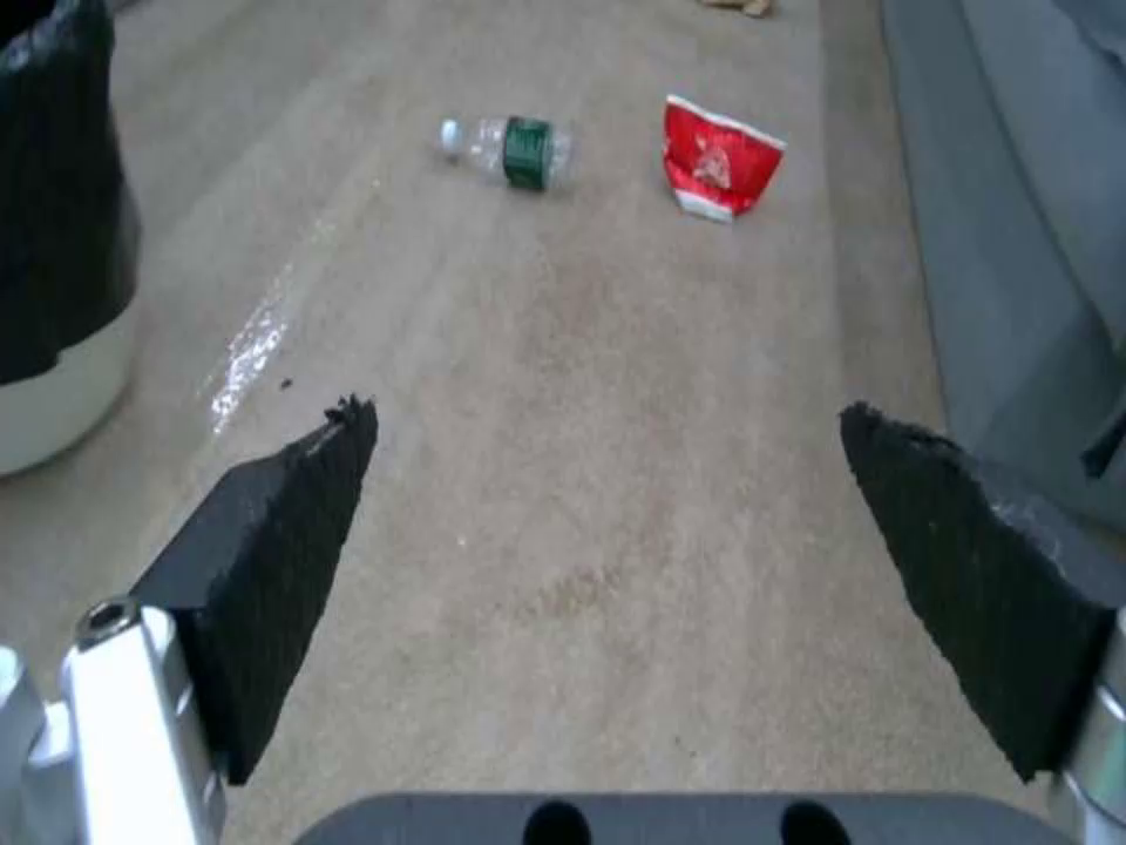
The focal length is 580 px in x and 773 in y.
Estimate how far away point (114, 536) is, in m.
0.460
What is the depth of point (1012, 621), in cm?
8.3
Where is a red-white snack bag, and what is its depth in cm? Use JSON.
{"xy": [721, 162], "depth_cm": 74.8}
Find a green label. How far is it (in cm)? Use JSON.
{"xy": [526, 136], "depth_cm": 71.8}
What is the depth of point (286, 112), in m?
0.797
